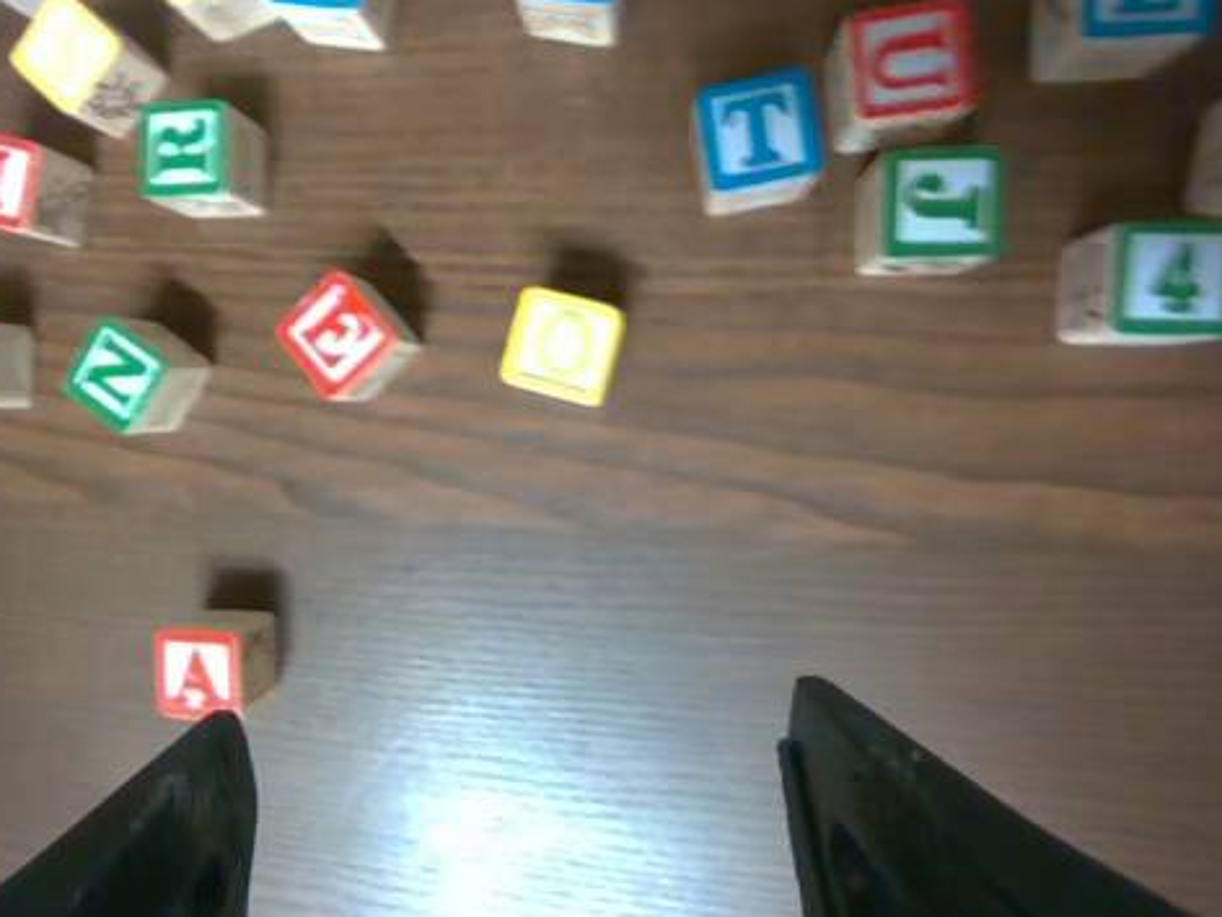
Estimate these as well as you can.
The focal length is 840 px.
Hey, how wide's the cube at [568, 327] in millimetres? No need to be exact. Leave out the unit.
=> 32
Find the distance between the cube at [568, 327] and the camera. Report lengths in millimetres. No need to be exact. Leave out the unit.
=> 249
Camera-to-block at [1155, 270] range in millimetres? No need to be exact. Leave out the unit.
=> 220
